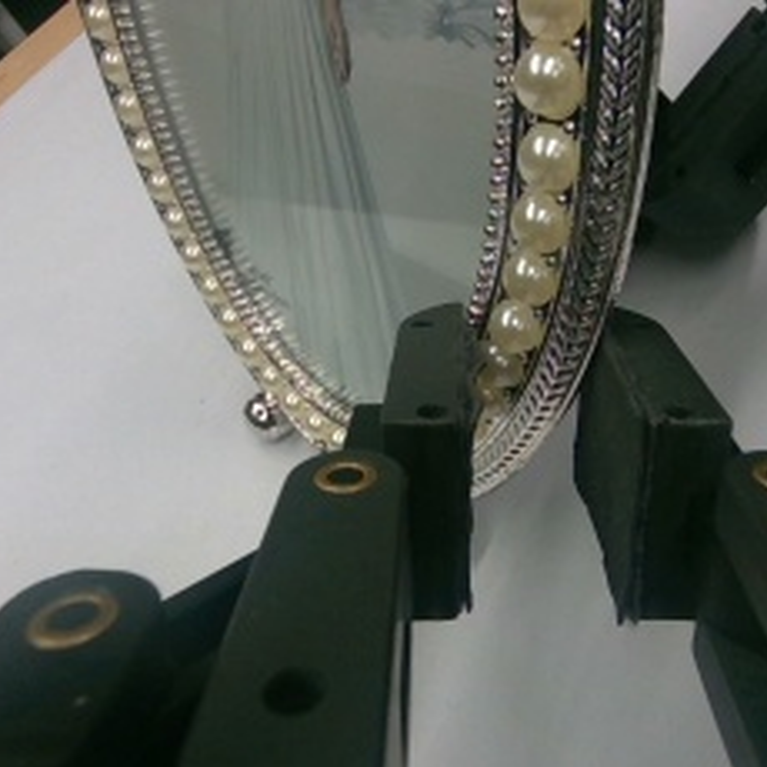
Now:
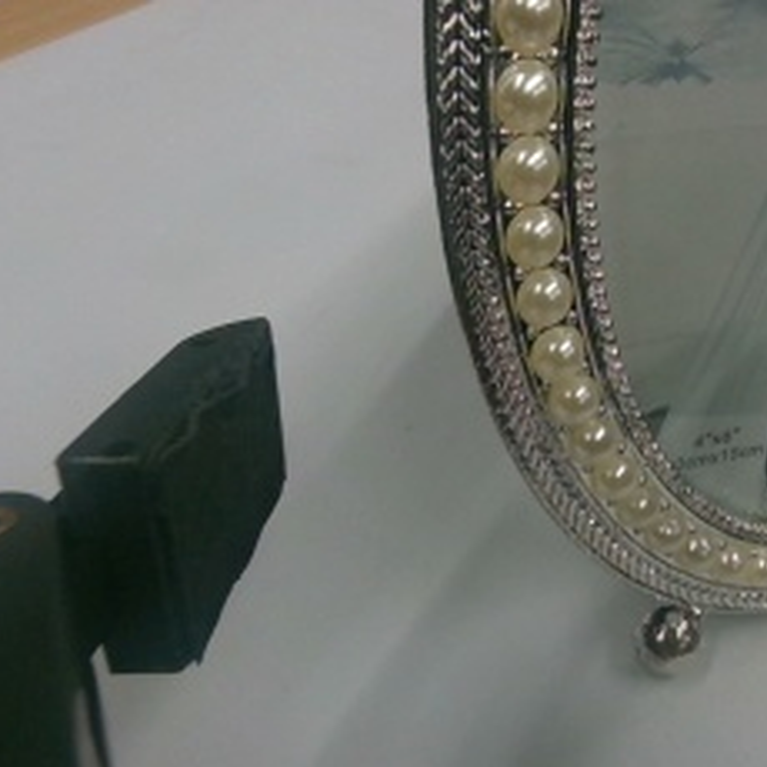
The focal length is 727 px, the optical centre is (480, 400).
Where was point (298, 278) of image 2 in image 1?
[130, 296]
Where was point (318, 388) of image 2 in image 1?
[139, 386]
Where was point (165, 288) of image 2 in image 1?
[31, 337]
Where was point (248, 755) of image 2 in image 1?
hidden
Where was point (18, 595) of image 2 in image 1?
on the gripper
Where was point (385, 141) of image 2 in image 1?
hidden
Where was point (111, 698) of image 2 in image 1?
out of view
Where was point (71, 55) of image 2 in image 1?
out of view
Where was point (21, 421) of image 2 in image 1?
out of view
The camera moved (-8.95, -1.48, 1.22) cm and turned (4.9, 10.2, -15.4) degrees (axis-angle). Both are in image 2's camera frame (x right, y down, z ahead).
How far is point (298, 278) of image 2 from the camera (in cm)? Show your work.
Match in image 1: (130, 296)
Lens distortion: small
With the camera's turn undone = (130, 296) rotated by (-4.9, -10.2, 15.4) degrees = (0, 235)
Parallax in x = 0 − 298 = -298 px
Pixels from centre = 0 − 480 = -480 px
Depth = (focal length × move right − pixels from centre × move ahead) ÷ parallax = (727 × (-8.95) − (-480) × 1.22) ÷ (-298) = (-6506.65 − (-585.6)) ÷ (-298) = -5921.05 ÷ (-298) = 19.9 cm
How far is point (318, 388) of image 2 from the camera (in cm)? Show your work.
Match in image 1: (139, 386)
Lens distortion: small
With the camera's turn undone = (139, 386) rotated by (-4.9, -10.2, 15.4) degrees = (-22, 331)
Parallax in x = -22 − 318 = -340 px
Pixels from centre = -22 − 480 = -502 px
Depth = (focal length × move right − pixels from centre × move ahead) ÷ parallax = (727 × (-8.95) − (-502) × 1.22) ÷ (-340) = (-6506.65 − (-612.44)) ÷ (-340) = -5894.21 ÷ (-340) = 17.3 cm
